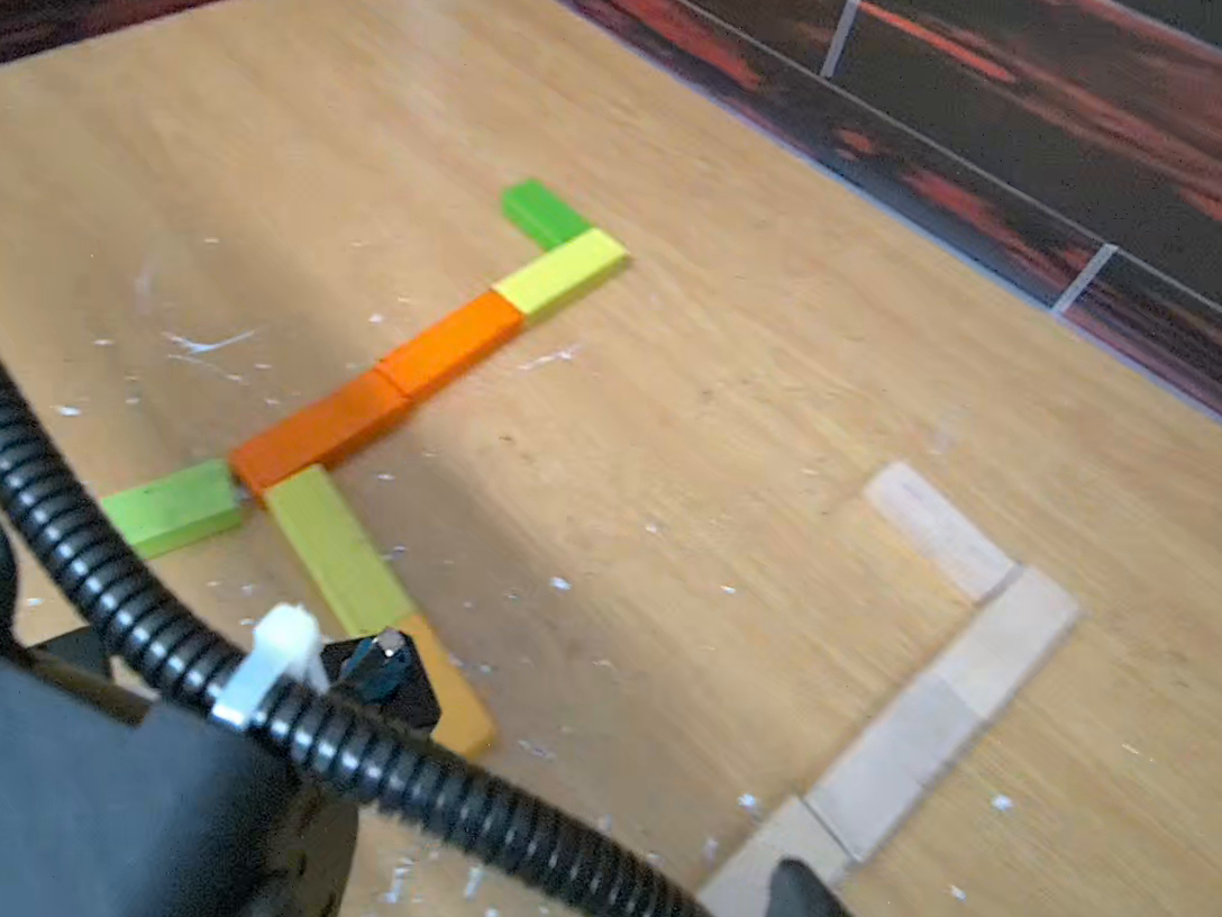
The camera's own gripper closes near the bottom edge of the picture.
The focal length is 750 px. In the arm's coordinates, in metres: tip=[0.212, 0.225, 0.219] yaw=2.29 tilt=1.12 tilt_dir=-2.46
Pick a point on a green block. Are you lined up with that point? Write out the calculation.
Green block: pixel (162, 516)
Going straight down, the gripper lands at: (518, 905)
Gap right in the image: about -0.148 m
Gap up in the image: about 0.180 m
Image right, in the arm's axes = (cos(yaw), sin(yaw)) = (cos(2.29), sin(2.29)) = (-0.659, 0.752)
Image up, in the arm's axes = (-sin(yaw), cos(yaw)) = (-0.752, -0.659)
Move = gap right * image right + gap up * image up = -0.148 * (-0.659, 0.752) + 0.180 * (-0.752, -0.659) = (-0.038, -0.230) m
New position = tip + move = (0.212, 0.225) + (-0.038, -0.230) = (0.174, -0.005) m
Length of the move = sqrt((-0.038)^2 + (-0.230)^2) = 0.233 m
Lined up (within 0.02 m)? 0.233 >= 0.02, so no
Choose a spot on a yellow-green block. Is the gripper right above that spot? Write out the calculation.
Yellow-green block: pixel (589, 259)
Going straight down, the gripper lands at: (518, 905)
Gap right in the image: about 0.060 m
Gap up in the image: about 0.375 m
Image right, in the arm's axes = (cos(yaw), sin(yaw)) = (cos(2.29), sin(2.29)) = (-0.659, 0.752)
Image up, in the arm's axes = (-sin(yaw), cos(yaw)) = (-0.752, -0.659)
Move = gap right * image right + gap up * image up = 0.060 * (-0.659, 0.752) + 0.375 * (-0.752, -0.659) = (-0.322, -0.202) m
New position = tip + move = (0.212, 0.225) + (-0.322, -0.202) = (-0.110, 0.023) m
Length of the move = sqrt((-0.322)^2 + (-0.202)^2) = 0.380 m
Lined up (within 0.02 m)? 0.380 >= 0.02, so no
